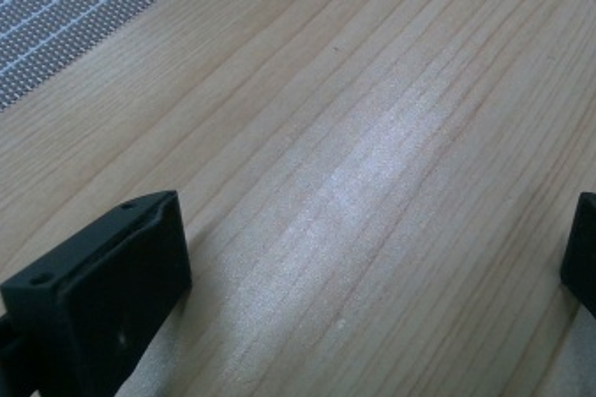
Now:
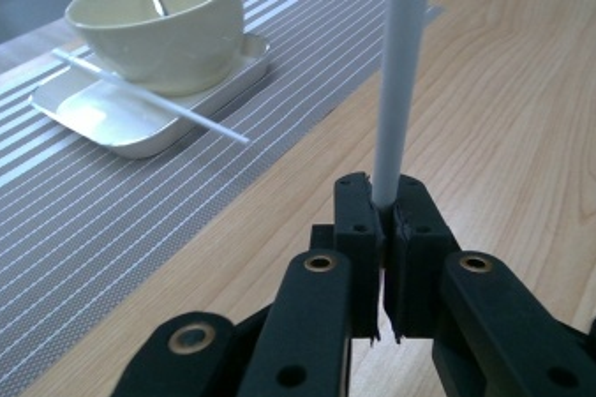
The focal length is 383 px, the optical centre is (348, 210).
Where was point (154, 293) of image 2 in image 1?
[8, 141]
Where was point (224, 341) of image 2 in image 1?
on the gripper
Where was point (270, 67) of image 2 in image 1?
out of view
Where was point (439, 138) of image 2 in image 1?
out of view
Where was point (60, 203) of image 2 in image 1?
out of view
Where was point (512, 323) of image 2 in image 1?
on the gripper
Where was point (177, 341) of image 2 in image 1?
on the gripper
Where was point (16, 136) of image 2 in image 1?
out of view
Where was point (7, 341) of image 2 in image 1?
out of view
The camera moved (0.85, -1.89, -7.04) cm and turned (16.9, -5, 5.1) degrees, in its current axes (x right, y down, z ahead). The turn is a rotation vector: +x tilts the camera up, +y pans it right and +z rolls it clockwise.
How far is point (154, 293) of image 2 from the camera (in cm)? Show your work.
Same point in image 1: (8, 141)
Lens distortion: small
Corrected for the turn = (8, 141) rotated by (-16.9, 5, -5.1) degrees = (63, 283)
Parallax in x = 63 − 154 = -91 px
Pixels from centre = 63 − 348 = -285 px
Depth = (focal length × move right − pixels from centre × move ahead) / parallax = (383 × 0.85 − (-285) × (-7.04)) / (-91) = (325.55 − 2006.4) / (-91) = -1680.85 / (-91) = 18.5 cm
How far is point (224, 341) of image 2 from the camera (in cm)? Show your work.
Same point in image 1: it moves with the camera, so can't triangulate
Depth ≈ 6.0 cm
